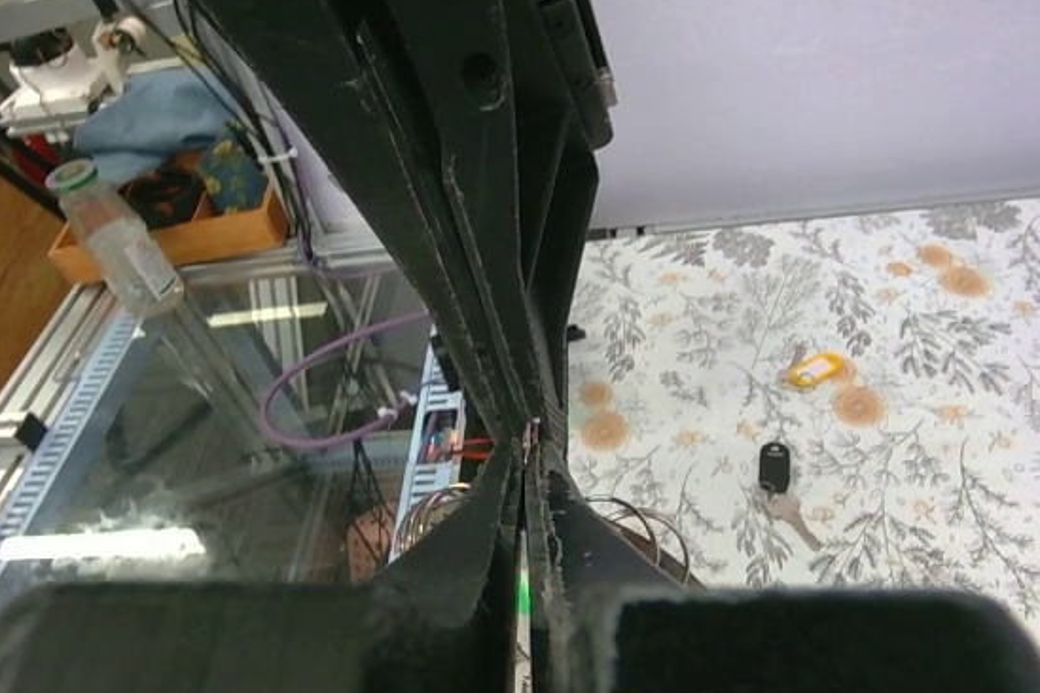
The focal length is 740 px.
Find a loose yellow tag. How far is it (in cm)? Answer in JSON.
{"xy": [809, 364], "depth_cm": 62.0}
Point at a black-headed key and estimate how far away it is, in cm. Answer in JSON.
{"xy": [775, 470], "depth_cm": 55.0}
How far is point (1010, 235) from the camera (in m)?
0.688
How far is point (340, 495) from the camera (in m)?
0.610
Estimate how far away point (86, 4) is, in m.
0.661
